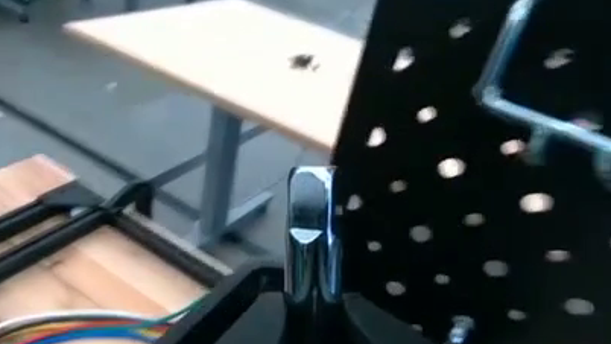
Expressed in the hand's own frame, the displacement to the slim shiny metal shaft @ [307, 236] is 3 mm left, 20 mm up and 10 mm back.
